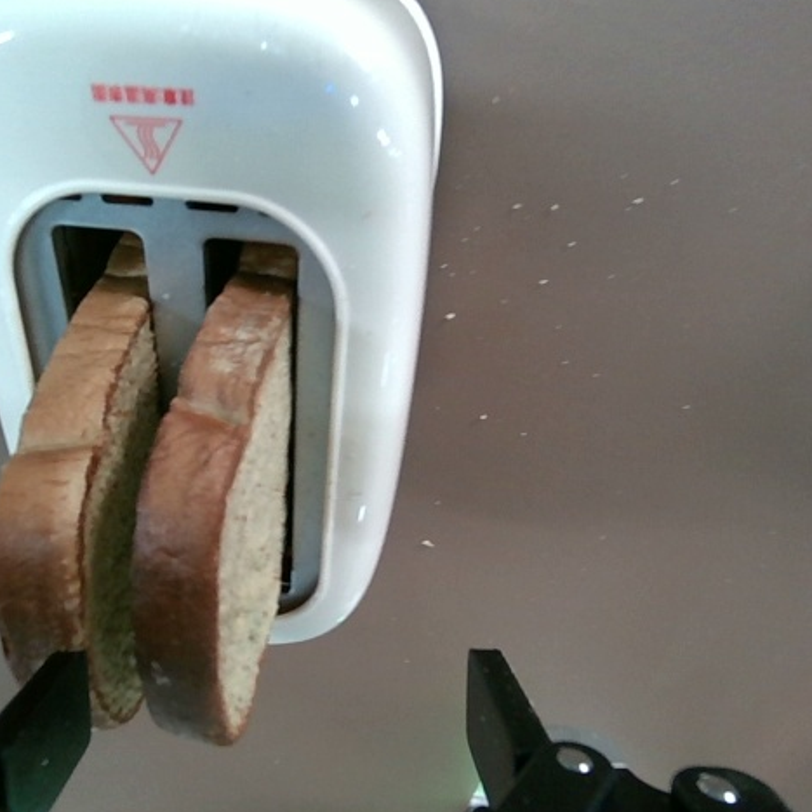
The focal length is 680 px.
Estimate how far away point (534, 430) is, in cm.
37.7
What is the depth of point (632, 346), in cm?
34.3
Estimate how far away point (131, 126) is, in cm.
15.5
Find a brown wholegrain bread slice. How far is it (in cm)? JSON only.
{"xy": [209, 531], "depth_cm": 14.2}
